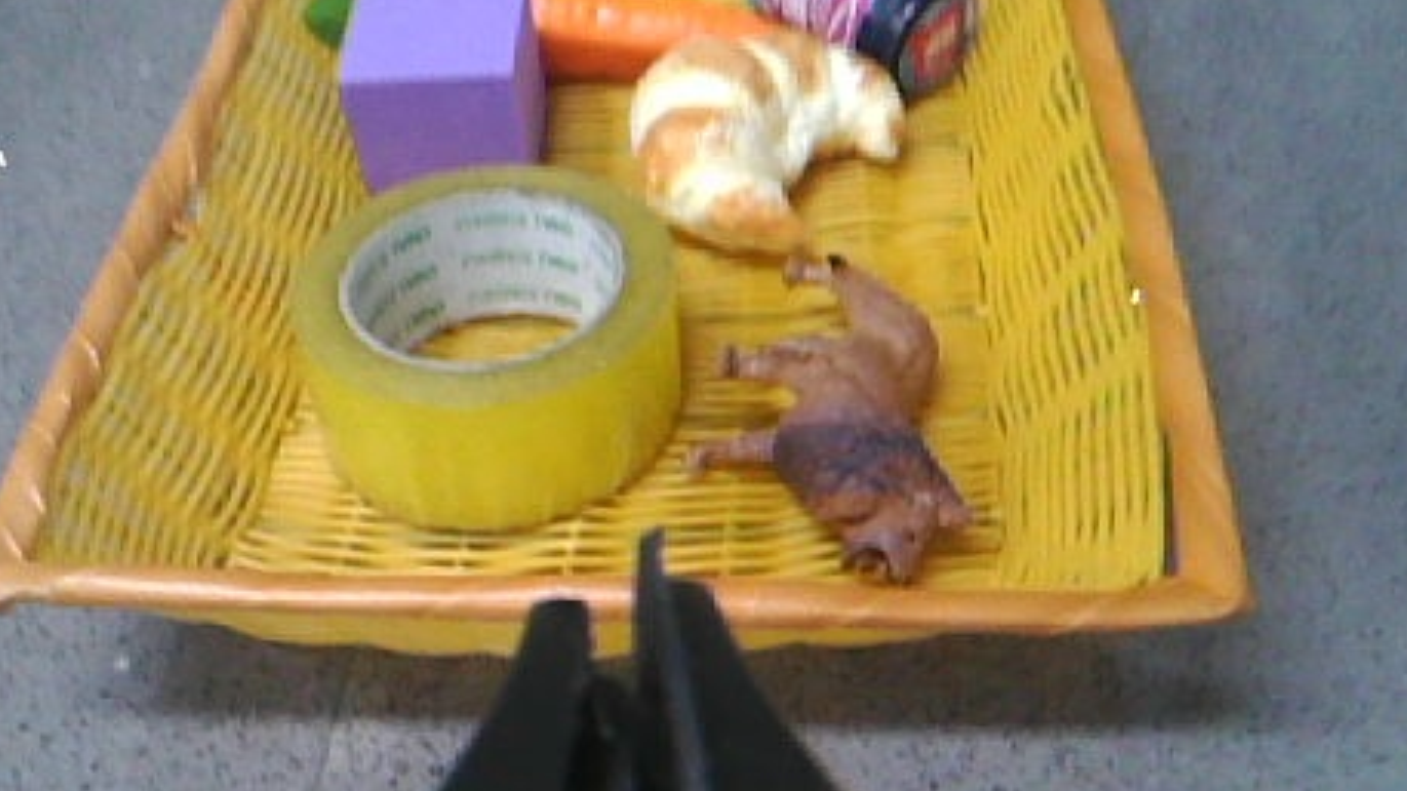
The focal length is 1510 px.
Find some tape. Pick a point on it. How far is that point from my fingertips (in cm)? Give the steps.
Where the fingertips would meet: pixel (635, 709), depth ≈ 11.7 cm
Tape: pixel (454, 444), depth ≈ 39.7 cm
Ahead = object depth - fingertip depth = 39.7 - 11.7 = 28.0 cm
Right of the fingertips ≈ -4.0 cm
Down from the fingertips ≈ 0.8 cm
Distance = √(ahead² + right² + down²) = √(28.0² + (-4.0)² + 0.8²) = 28.3 cm
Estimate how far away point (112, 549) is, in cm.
38.1
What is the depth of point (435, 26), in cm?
51.2
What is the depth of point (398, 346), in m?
0.470
